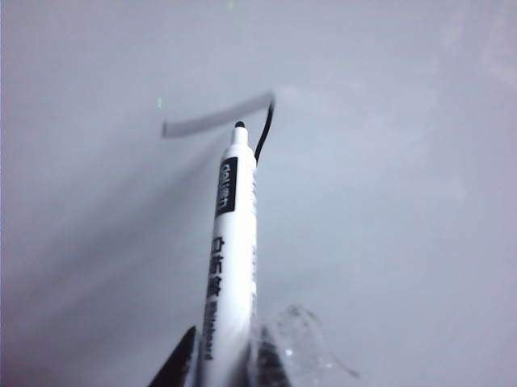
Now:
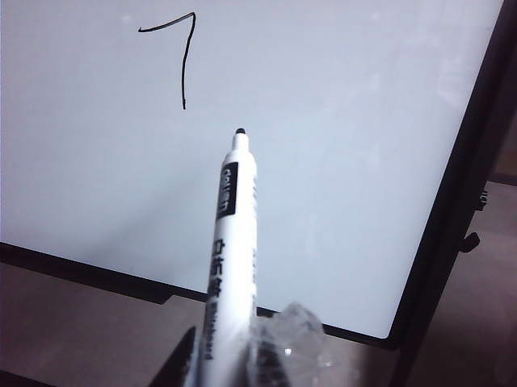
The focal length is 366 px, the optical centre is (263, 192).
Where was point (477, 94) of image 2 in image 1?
out of view
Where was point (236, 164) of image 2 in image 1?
moved
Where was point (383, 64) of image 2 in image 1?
out of view
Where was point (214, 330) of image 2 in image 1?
on the gripper
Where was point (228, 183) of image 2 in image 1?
moved
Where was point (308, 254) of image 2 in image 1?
out of view
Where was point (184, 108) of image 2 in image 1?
hidden
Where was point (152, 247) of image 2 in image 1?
out of view
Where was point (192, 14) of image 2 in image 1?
[264, 104]
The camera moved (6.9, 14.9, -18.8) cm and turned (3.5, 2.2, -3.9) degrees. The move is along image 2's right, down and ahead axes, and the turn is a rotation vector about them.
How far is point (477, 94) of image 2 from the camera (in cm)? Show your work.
In image 1: out of view, so can't triangulate
Depth ≈ 34.9 cm
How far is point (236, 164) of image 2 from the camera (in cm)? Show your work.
In image 1: it moved, so can't triangulate
Depth ≈ 13.6 cm
